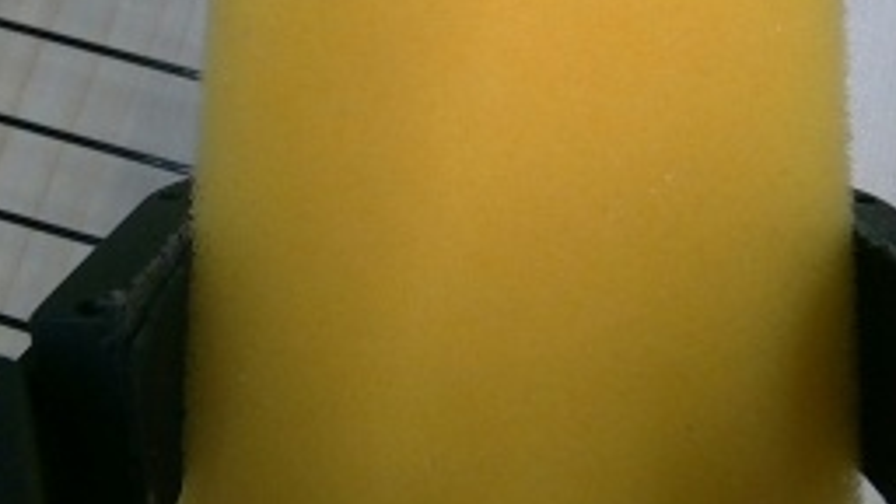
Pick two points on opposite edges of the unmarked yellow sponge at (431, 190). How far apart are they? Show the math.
Physical size ~ 6.6 cm
Edge pixels: (197, 190), (845, 190)
Apparent size = 845 - 197 = 648 px
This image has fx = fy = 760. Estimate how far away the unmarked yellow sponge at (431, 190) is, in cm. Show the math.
Depth = focal length * physical size / apparent size = 760 * 6.6 / 648 = 7.7 cm
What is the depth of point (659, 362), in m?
0.073
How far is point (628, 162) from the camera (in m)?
0.074
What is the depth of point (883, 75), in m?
0.177
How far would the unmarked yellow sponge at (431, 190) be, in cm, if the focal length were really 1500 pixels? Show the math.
Depth = focal length * physical size / apparent size = 1500 * 6.6 / 648 = 15.3 cm
